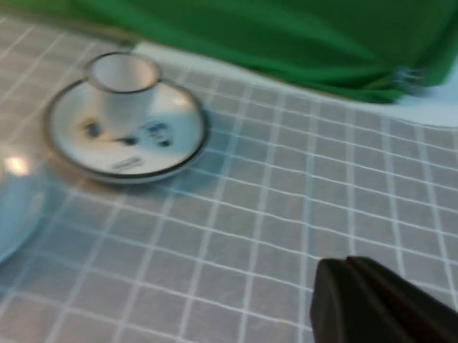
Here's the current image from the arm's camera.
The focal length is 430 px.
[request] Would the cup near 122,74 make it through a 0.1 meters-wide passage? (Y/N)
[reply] Y
